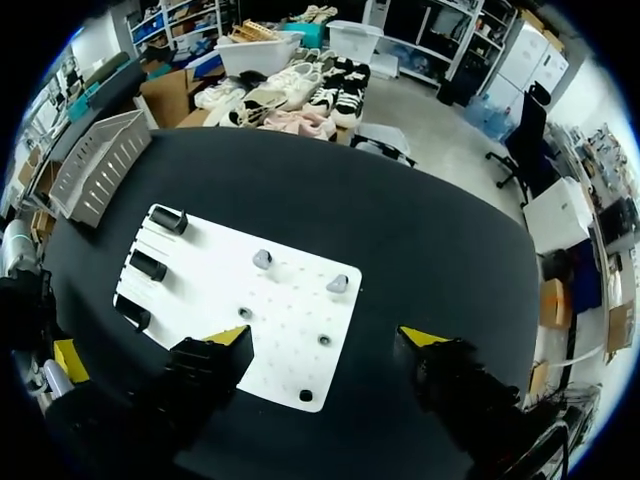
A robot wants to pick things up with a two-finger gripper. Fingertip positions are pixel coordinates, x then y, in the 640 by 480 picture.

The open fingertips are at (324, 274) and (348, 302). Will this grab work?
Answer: Yes

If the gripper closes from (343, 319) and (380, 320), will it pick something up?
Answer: No

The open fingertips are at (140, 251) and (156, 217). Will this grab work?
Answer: No

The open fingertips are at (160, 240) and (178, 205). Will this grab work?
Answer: Yes

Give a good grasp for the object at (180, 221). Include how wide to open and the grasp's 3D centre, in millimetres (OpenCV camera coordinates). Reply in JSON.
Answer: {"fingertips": [[165, 239], [179, 208]], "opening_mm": 44, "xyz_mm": [-187, -34, 210]}

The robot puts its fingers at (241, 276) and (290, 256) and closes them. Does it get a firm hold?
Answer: Yes

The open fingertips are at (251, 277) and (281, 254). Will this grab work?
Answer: Yes

